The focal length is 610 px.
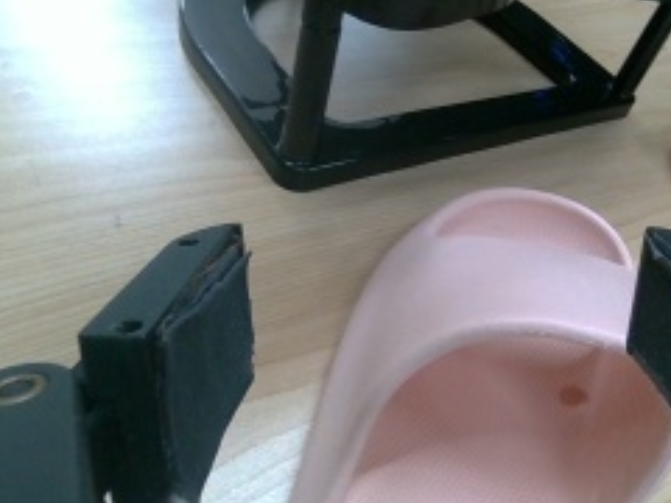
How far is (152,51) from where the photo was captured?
336mm

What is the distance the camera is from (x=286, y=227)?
267mm

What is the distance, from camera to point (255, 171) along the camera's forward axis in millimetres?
289

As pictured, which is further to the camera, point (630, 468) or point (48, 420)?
point (630, 468)

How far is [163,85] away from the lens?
1.048ft

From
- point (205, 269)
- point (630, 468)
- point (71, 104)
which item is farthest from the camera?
point (71, 104)

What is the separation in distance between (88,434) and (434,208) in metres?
0.241

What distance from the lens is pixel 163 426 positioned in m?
0.076

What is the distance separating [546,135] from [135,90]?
0.230 meters

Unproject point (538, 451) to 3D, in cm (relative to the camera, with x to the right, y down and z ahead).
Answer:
(7.0, 6.9, 20.0)

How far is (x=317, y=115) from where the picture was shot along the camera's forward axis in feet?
0.871

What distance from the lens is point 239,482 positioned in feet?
0.618

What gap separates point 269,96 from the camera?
1.015ft

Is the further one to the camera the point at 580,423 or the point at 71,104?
the point at 71,104

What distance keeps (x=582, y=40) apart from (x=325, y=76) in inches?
12.01

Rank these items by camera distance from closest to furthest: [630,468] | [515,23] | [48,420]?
[48,420], [630,468], [515,23]

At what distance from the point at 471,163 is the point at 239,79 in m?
0.127

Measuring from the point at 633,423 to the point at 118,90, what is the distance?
10.60 inches

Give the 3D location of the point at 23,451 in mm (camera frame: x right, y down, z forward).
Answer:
(-31, 20, 64)

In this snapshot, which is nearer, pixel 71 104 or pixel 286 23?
pixel 71 104

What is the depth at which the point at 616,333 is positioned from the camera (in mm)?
159

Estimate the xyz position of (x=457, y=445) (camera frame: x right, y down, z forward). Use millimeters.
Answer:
(42, 68, 205)

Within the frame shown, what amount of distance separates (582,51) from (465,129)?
164mm
